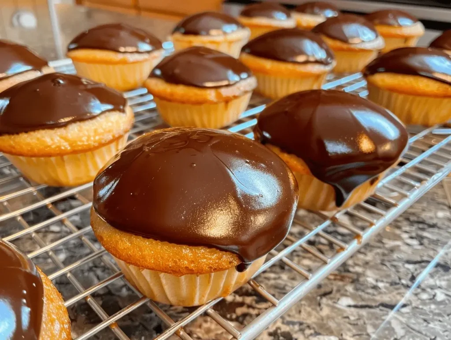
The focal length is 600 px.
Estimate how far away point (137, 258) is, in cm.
21.4
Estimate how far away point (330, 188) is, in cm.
26.7
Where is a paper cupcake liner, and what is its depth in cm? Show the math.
Location: (186, 284)
Edges: (131, 283), (251, 276)
Span in pixels = √((251 − 131)² + (283 − 276)²) = 120 px
Actual span ≈ 4.6 cm
Distance = focal length × actual span ÷ span in pixels = 600 × 4.6 ÷ 120 = 23.0 cm
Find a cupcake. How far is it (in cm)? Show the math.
Location: (191, 212)
Edges: (94, 230), (296, 192)
Span in pixels = √((296 − 94)² + (230 − 192)²) = 206 px
Actual span ≈ 7.5 cm
Distance = focal length × actual span ÷ span in pixels = 600 × 7.5 ÷ 206 = 21.8 cm
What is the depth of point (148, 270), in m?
0.218
